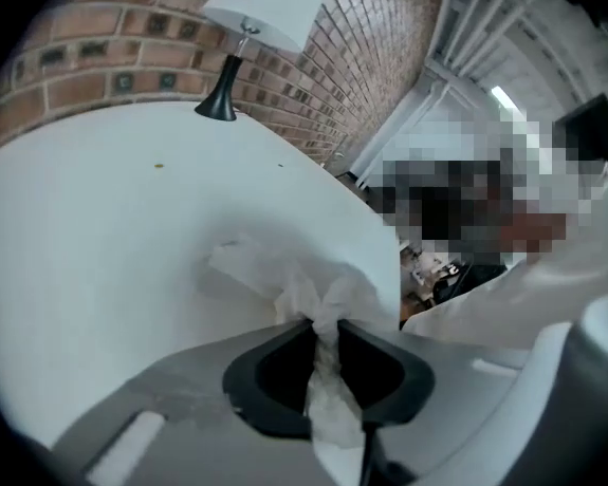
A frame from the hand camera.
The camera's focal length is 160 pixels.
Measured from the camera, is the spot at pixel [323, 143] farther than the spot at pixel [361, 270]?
Yep

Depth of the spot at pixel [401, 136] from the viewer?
Approx. 216.6 cm

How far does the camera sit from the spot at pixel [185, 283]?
Approx. 9.4 cm

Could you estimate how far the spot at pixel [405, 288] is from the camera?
Approx. 167.0 cm

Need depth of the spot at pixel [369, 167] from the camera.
Approx. 272.1 cm

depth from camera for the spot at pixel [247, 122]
Approx. 33.4 cm

